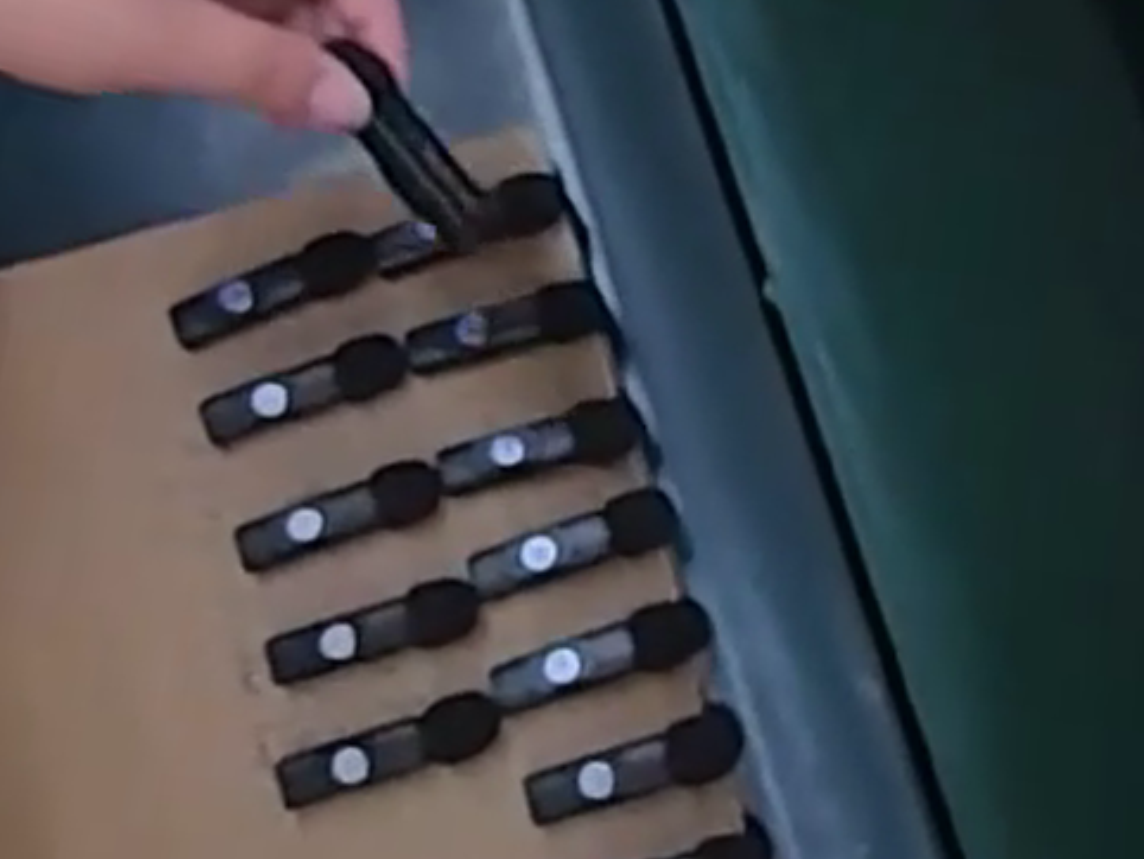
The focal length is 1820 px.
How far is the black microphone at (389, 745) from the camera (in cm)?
54.9
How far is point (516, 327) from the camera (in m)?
0.589
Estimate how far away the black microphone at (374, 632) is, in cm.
55.9
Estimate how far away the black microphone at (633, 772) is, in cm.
55.1
